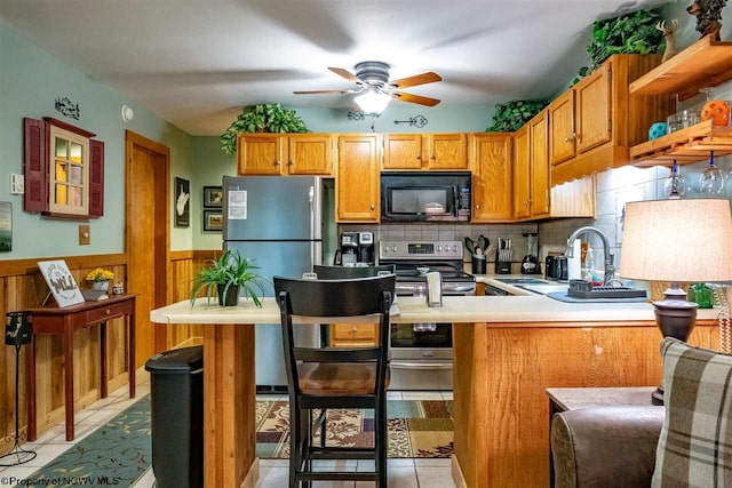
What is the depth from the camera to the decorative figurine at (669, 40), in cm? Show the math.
Edge pixels: (664, 20), (670, 58)
Actual span across the line of sight ≈ 17.5 cm
Span in the image = √((670 − 664)² + (58 − 20)²) = 38 px
Focal length ≈ 480 px
Depth = focal length × actual span ÷ span in the image = 480 × 17.5 ÷ 38 = 221.1 cm
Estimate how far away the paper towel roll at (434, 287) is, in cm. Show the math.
Edge pixels: (433, 271), (434, 307)
Actual span across the line of sight ≈ 14.8 cm
Span in the image = √((434 − 433)² + (307 − 271)²) = 36 px
Depth = focal length × actual span ÷ span in the image = 480 × 14.8 ÷ 36 = 197.3 cm
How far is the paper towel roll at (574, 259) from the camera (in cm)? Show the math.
Edge pixels: (575, 239), (574, 279)
Actual span across the line of sight ≈ 27.3 cm
Span in the image = √((575 − 574)² + (279 − 239)²) = 40 px
Depth = focal length × actual span ÷ span in the image = 480 × 27.3 ÷ 40 = 327.6 cm
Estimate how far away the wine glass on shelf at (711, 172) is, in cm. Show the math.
Edge pixels: (713, 151), (708, 196)
Actual span across the line of sight ≈ 19.5 cm
Span in the image = √((713 − 708)² + (196 − 151)²) = 45 px
Depth = focal length × actual span ÷ span in the image = 480 × 19.5 ÷ 45 = 208.0 cm
